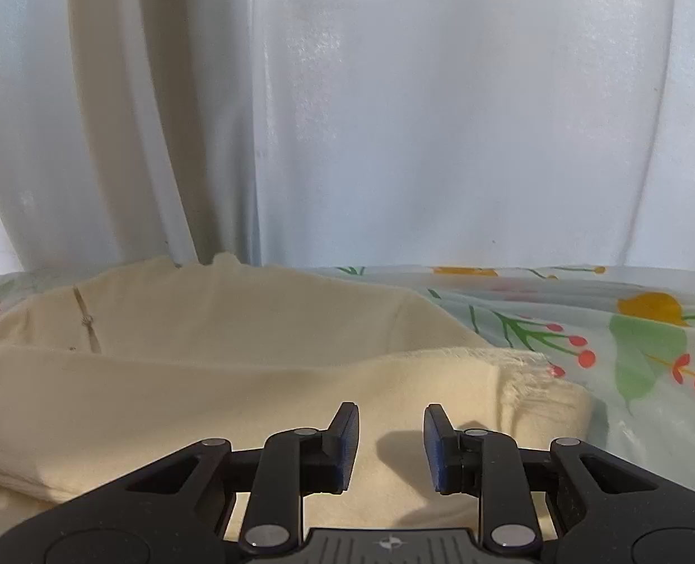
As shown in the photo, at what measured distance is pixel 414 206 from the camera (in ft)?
1.138

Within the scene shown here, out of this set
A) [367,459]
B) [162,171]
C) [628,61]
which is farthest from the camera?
[162,171]

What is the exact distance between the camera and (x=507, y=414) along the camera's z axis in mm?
165

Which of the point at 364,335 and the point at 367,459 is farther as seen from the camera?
the point at 364,335

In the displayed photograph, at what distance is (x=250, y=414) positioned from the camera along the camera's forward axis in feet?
0.675

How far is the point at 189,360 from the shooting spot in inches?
9.70

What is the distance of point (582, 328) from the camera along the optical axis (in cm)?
23.9

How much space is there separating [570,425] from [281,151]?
11.08 inches

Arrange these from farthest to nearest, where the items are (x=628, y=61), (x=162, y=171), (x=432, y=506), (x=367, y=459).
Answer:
(x=162, y=171) > (x=628, y=61) > (x=367, y=459) > (x=432, y=506)

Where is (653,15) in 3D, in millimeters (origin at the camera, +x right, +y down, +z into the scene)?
(218, -210, 201)

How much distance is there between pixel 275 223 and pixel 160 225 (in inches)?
4.74

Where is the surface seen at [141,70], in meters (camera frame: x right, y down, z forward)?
(-0.175, -0.179, 0.287)

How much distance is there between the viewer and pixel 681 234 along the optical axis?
0.293 m

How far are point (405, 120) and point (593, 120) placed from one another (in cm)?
15.0

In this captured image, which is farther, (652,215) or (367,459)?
(652,215)

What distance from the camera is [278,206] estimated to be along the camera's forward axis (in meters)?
0.353

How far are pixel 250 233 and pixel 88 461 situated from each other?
244mm

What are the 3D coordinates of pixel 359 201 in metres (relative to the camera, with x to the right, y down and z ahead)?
(0.010, -0.068, 0.348)

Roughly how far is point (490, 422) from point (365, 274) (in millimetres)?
212

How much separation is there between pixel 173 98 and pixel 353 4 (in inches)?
6.45

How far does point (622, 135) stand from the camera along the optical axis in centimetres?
26.8

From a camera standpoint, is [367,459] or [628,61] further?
[628,61]

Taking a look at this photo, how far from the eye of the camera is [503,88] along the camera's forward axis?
0.898 feet
